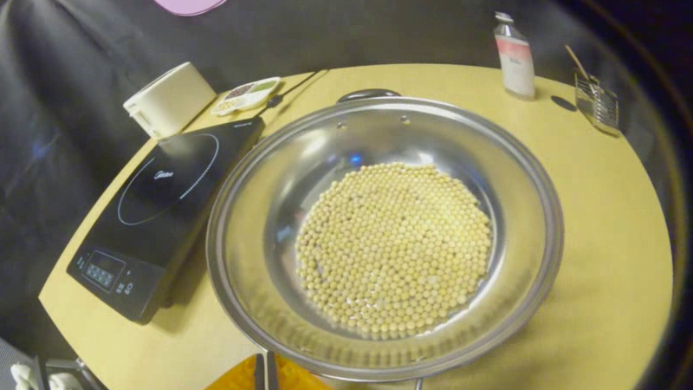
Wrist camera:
The spot at 77,343 appears at a camera distance of 199 millimeters.
The picture puts the spot at 109,192 at a depth of 469 millimeters.
The front-to-back separation from the spot at 242,317 back to the spot at 76,90 is 307 millimeters.
